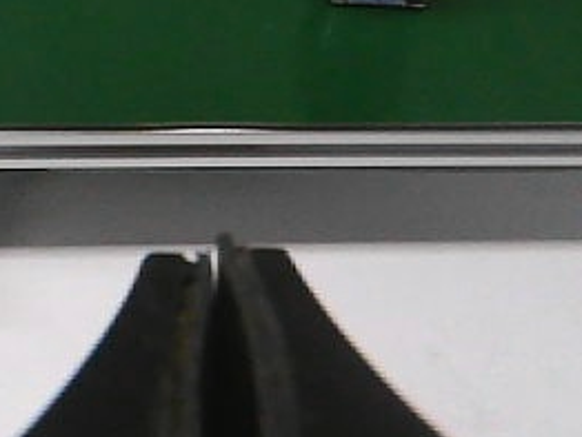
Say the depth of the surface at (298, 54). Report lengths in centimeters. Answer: 34.0
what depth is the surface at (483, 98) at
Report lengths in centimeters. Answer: 34.0
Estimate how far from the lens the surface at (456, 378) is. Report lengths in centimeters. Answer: 37.1
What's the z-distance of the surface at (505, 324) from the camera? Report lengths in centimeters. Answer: 38.3
